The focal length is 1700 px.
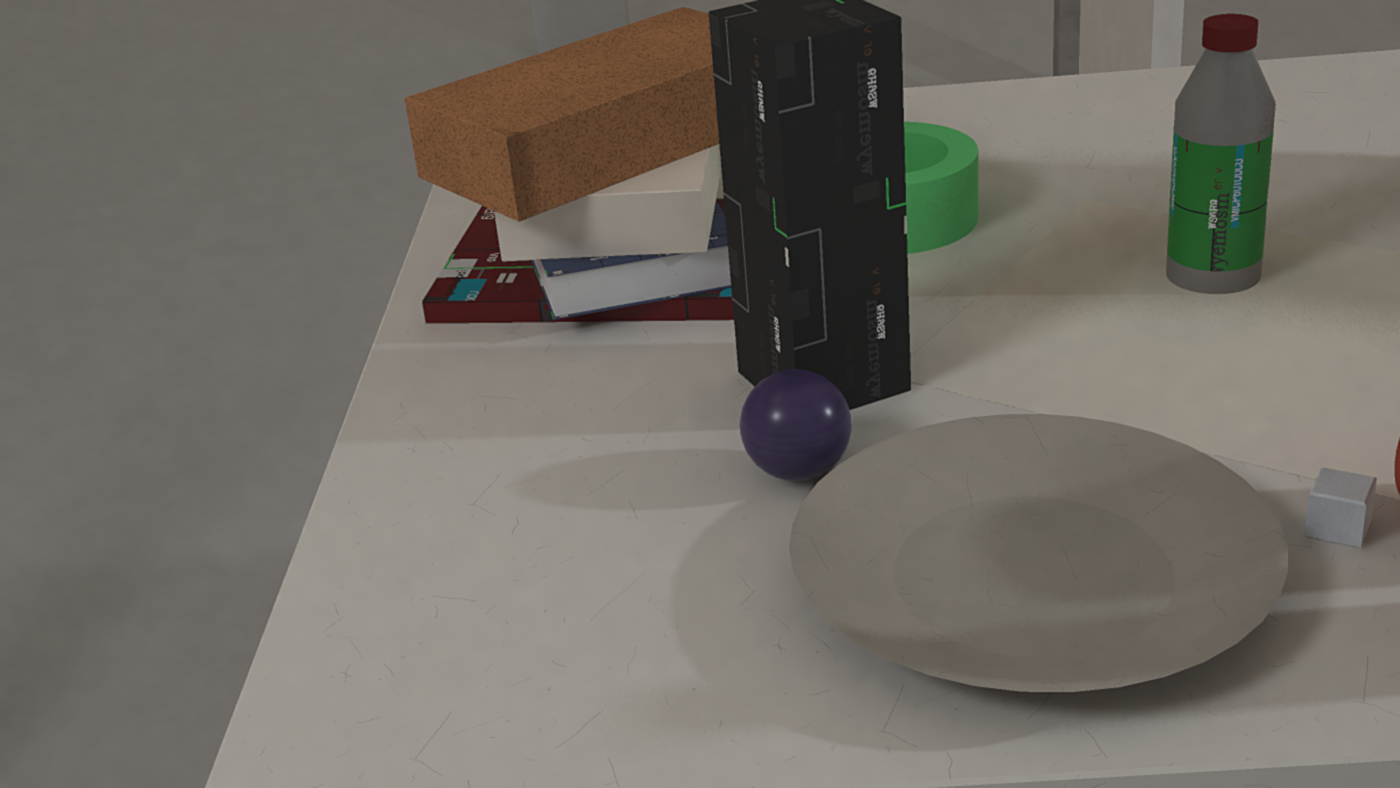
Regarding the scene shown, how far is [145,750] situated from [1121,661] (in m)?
1.577

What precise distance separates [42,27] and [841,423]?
458.2 cm

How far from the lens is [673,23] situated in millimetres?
1110

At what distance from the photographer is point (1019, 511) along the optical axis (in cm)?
82.1

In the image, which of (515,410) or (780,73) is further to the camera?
(515,410)

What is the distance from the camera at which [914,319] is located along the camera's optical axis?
1015 mm

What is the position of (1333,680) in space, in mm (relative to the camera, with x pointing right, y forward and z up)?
(261, 701, -118)

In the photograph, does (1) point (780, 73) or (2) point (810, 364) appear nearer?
(1) point (780, 73)

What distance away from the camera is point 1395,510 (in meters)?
0.802

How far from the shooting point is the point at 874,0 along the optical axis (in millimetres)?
4404

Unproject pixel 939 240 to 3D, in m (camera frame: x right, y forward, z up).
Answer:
(0.155, 1.098, 0.099)

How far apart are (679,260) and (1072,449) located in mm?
288

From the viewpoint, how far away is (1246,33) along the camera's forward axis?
94.7 cm

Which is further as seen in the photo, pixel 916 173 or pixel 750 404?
pixel 916 173

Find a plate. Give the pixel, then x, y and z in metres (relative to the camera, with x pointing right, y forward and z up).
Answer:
(1039, 553), at (0.158, 0.789, -0.074)

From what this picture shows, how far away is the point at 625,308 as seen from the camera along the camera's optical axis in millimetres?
1041

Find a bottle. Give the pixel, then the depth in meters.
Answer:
[1221, 163], 0.971 meters

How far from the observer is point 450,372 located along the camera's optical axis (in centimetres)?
100.6

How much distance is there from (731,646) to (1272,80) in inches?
31.19
